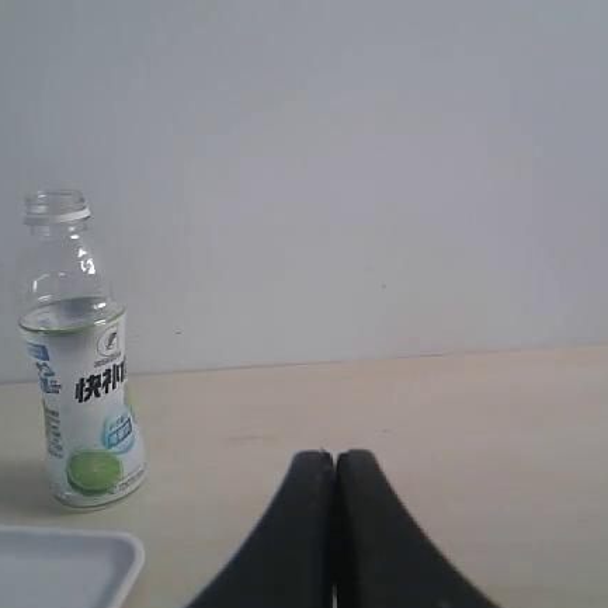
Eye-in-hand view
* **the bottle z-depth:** 477 mm.
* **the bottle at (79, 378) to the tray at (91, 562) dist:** 122 mm.
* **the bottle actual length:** 229 mm.
